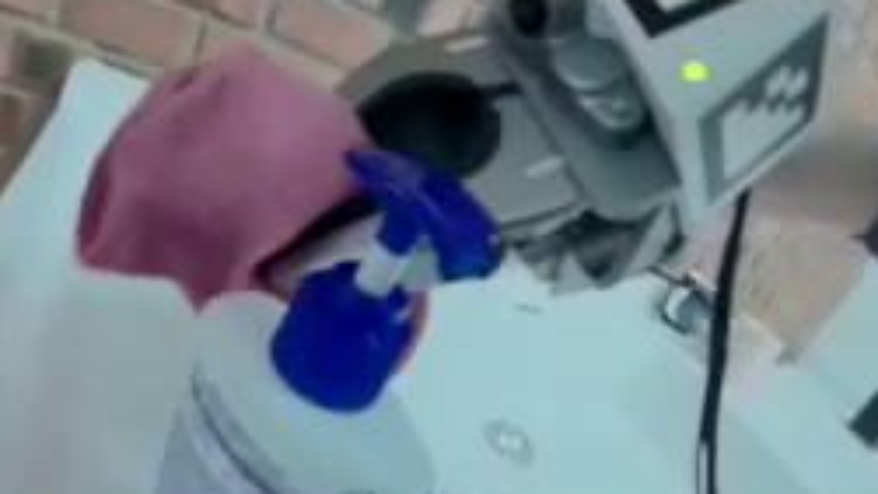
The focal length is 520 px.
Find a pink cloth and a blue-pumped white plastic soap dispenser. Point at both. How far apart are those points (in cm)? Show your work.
Pink cloth: at (222, 166), depth ≈ 13.8 cm
Blue-pumped white plastic soap dispenser: at (292, 415), depth ≈ 12.1 cm
Gap across the image ≈ 6.6 cm
Depth gap = 13.8 - 12.1 = 1.7 cm
Total distance = √(gap across the image² + depth gap²) = √(6.6² + 1.7²) = 6.8 cm
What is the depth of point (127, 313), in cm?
27.4
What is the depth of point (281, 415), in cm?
12.0
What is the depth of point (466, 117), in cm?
18.7
